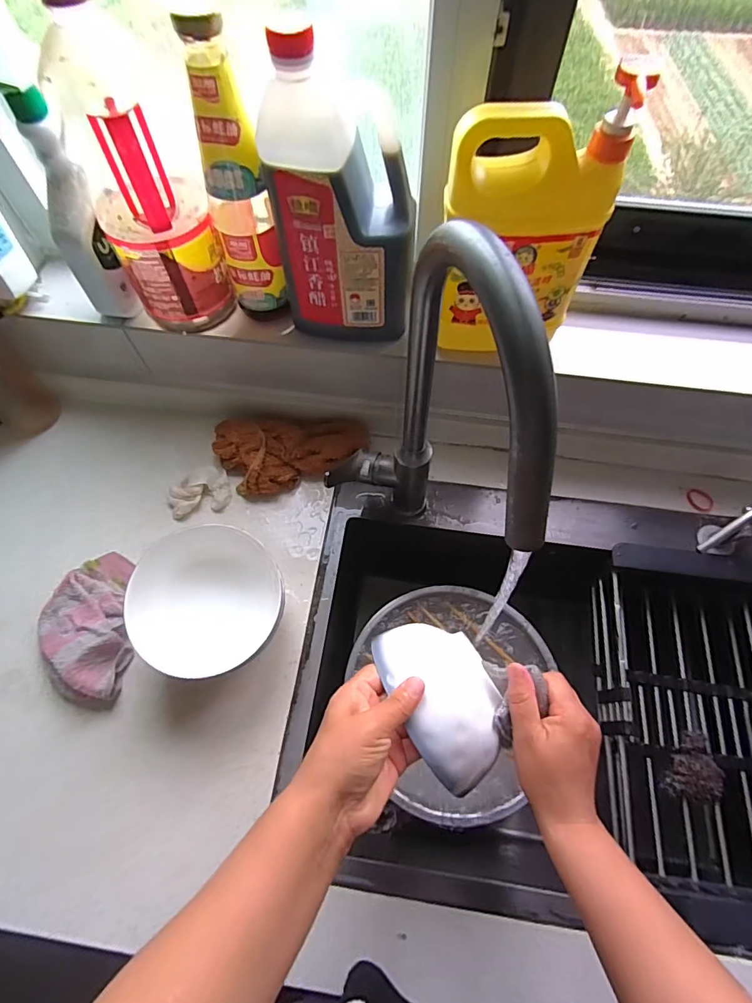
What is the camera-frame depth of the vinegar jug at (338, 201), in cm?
46.5
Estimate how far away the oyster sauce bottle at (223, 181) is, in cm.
46.7
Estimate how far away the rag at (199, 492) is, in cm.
62.2
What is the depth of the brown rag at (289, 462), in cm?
63.4
